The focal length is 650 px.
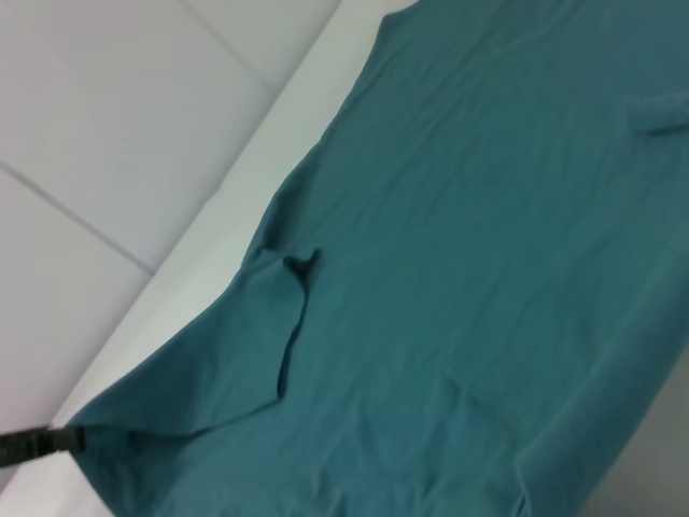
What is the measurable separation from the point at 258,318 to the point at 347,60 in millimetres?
509

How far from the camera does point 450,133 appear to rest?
20.89 inches

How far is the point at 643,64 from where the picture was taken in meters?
0.397

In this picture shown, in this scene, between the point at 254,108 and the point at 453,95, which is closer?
the point at 453,95

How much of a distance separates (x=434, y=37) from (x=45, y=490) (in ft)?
2.139

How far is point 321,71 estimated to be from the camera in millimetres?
1016

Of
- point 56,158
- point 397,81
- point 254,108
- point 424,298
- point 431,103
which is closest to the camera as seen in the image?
point 424,298

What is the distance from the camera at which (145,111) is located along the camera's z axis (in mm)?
1001

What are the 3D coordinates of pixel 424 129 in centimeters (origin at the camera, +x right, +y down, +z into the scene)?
(6.5, -11.5, 57.3)

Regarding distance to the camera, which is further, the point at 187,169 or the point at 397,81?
the point at 187,169

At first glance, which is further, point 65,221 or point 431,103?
point 65,221

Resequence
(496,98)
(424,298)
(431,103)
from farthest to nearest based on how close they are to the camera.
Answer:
1. (431,103)
2. (496,98)
3. (424,298)

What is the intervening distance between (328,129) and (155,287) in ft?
1.183

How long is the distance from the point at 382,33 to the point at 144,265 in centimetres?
48.4

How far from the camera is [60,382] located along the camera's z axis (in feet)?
2.977

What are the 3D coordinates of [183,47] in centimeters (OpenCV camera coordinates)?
(-26.6, -33.9, 104.6)

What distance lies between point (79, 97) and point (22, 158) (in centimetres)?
12.2

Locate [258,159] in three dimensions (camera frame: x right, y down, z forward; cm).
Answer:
(-13.4, -14.8, 95.5)

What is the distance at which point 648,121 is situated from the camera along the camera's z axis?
35.9 cm

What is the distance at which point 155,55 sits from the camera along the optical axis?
40.01 inches

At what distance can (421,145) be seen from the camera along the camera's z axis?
0.555 m

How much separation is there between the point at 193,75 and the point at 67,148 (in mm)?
238

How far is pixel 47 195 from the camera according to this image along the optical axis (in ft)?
2.979
